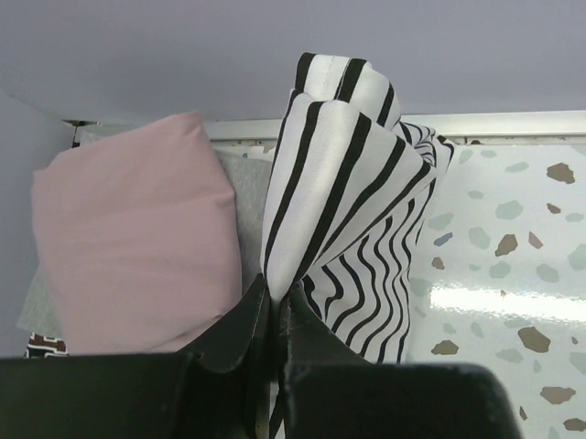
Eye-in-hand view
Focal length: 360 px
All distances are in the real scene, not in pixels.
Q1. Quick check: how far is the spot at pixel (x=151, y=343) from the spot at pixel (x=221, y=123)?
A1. 8.9 in.

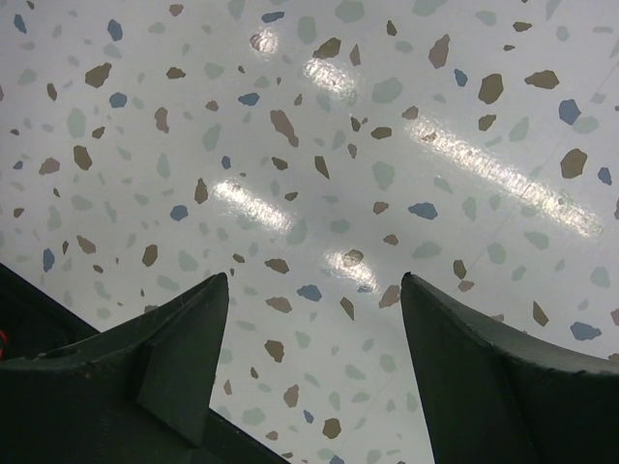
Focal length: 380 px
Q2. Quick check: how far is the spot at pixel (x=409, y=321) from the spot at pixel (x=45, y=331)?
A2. 13.4 in.

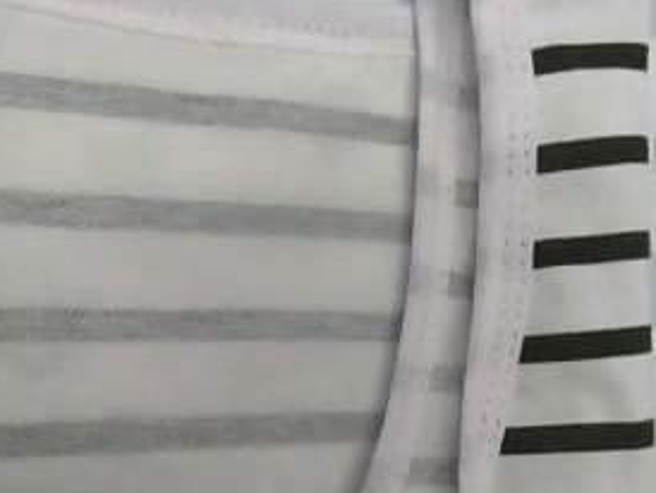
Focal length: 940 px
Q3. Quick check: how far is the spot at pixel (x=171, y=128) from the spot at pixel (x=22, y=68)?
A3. 1.0 in.

